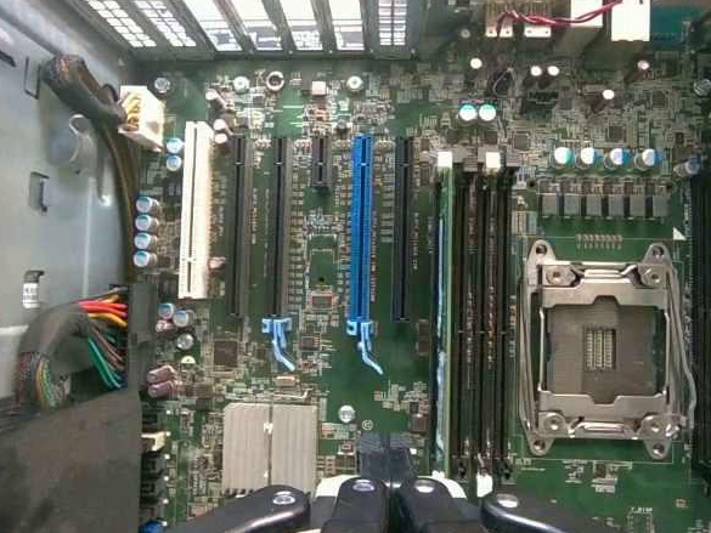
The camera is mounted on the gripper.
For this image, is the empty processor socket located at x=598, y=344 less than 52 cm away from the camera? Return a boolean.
True
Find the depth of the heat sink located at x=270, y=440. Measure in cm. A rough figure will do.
It's 23 cm away.
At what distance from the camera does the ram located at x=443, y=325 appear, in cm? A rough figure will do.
The ram located at x=443, y=325 sits about 22 cm away.
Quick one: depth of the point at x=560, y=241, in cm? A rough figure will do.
Looks like 23 cm.
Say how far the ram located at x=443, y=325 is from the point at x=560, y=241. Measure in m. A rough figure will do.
About 0.08 m, straight-line.
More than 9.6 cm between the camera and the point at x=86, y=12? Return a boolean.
True
